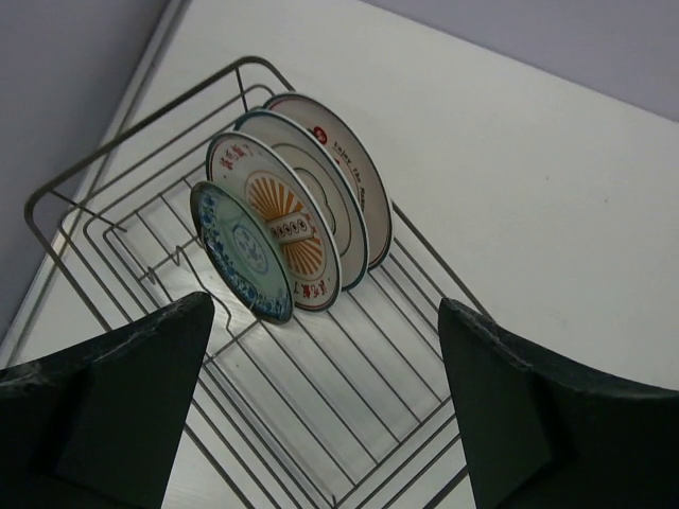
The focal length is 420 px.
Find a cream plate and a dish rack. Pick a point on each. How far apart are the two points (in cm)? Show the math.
Cream plate: pixel (305, 110), depth ≈ 34.4 cm
Dish rack: pixel (321, 410), depth ≈ 43.5 cm
Gap in the image plane ≈ 28.2 cm
Depth gap = 43.5 - 34.4 = 9.1 cm
Total distance = √(gap in the image plane² + depth gap²) = √(28.2² + 9.1²) = 29.6 cm
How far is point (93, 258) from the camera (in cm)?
44.1
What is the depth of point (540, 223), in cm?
50.6
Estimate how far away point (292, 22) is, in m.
0.520
